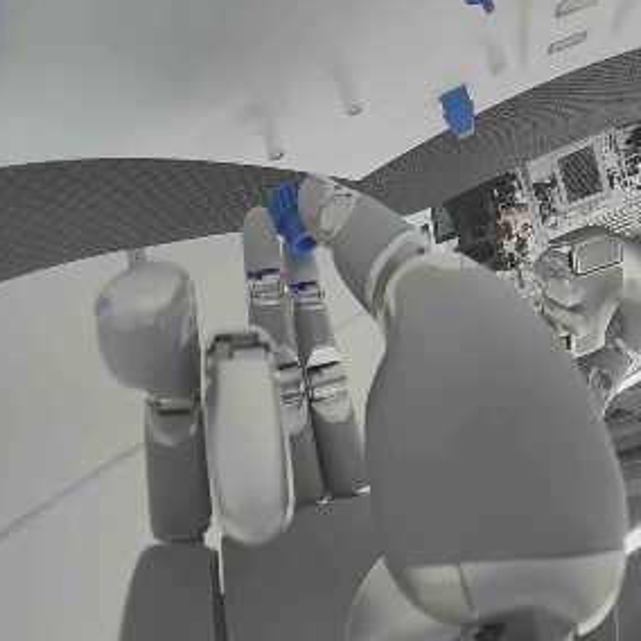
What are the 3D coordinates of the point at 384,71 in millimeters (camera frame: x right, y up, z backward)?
(29, 103, -135)

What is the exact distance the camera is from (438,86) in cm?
16.2

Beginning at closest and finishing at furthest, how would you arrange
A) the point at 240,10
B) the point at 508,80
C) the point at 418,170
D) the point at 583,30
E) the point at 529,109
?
the point at 240,10 < the point at 583,30 < the point at 508,80 < the point at 529,109 < the point at 418,170

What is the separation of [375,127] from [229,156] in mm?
102

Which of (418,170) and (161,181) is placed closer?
(161,181)

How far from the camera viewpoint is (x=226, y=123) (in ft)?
0.44

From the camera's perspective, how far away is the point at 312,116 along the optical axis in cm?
15.6

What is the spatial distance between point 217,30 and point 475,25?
0.12 metres

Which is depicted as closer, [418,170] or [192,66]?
[192,66]

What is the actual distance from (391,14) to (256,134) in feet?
0.28

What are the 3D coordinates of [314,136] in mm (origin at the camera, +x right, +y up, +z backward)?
(-6, 92, -181)

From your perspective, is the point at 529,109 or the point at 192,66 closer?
the point at 192,66

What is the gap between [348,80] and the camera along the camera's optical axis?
13.4cm

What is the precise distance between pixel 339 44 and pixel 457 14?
0.180 feet

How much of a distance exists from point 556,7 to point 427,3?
0.07 meters

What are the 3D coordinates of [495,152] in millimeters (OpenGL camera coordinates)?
(246, 198, -366)

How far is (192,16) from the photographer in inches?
2.90

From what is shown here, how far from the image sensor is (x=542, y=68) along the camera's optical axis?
0.488ft

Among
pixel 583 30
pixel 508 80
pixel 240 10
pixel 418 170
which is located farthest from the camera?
pixel 418 170

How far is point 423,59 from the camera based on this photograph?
13.1 centimetres

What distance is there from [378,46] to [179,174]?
0.415ft

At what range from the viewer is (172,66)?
8.9cm

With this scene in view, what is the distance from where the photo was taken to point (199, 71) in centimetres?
9.6
